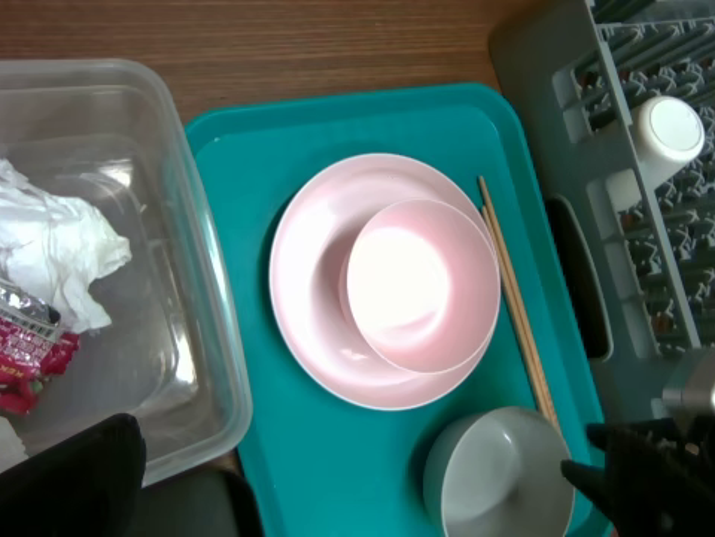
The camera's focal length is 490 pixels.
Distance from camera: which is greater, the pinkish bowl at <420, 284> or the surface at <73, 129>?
pinkish bowl at <420, 284>
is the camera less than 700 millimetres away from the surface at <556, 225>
yep
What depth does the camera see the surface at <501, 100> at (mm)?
422
